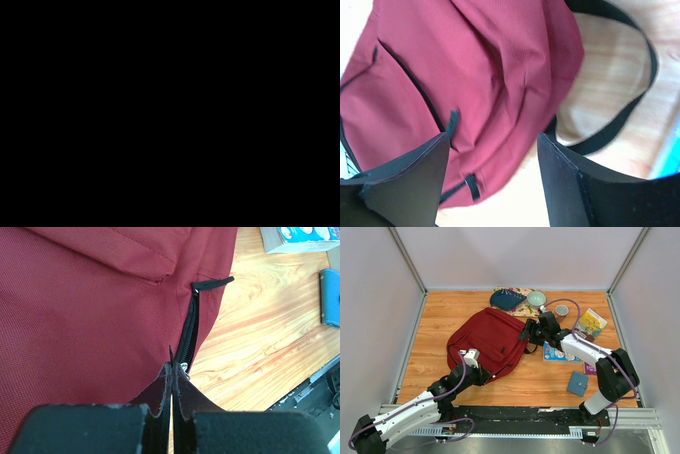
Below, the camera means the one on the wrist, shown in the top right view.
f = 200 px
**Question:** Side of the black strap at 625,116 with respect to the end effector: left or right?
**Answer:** Right.

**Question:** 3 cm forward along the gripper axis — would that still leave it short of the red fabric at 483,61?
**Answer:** Yes.

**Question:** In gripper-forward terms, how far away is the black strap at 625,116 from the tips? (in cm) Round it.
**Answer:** Approx. 3 cm.

